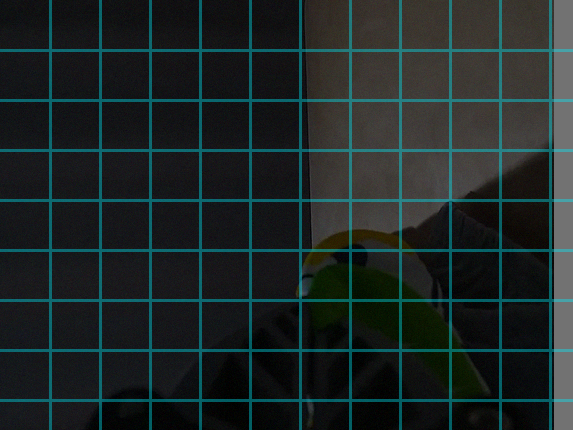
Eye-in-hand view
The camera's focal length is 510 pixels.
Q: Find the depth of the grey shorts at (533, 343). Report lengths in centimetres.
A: 18.1
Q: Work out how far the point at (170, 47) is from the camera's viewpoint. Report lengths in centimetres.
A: 95.1
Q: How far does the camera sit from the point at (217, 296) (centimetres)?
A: 100.7
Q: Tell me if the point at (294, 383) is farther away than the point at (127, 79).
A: no
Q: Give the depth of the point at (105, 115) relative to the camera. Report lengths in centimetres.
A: 92.8
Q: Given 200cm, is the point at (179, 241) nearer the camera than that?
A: yes
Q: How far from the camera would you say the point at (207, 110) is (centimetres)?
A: 97.5
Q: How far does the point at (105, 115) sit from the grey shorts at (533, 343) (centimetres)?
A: 88.2
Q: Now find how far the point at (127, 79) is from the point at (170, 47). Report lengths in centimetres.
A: 10.1
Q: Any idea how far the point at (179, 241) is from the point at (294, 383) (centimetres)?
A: 90.7
